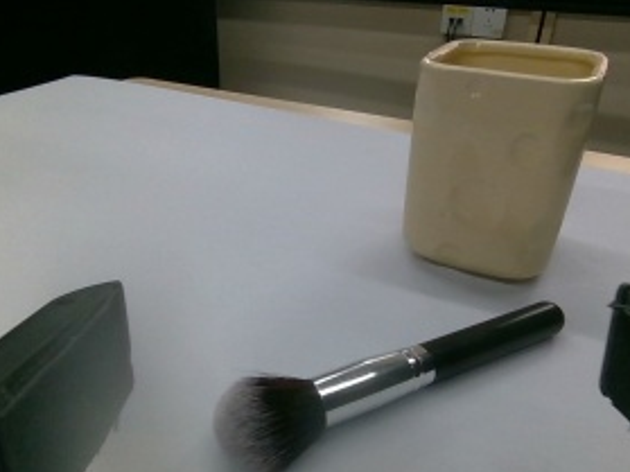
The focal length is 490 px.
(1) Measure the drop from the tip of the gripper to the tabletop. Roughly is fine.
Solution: 4 inches
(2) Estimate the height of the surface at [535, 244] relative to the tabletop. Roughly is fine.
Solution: 1 inch
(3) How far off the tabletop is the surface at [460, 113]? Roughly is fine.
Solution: 4 inches
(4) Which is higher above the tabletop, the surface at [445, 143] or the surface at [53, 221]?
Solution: the surface at [445, 143]
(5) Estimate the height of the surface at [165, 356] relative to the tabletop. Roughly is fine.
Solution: 0 inches
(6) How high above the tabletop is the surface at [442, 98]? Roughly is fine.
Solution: 4 inches
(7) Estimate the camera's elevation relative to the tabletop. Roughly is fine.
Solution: 6 inches
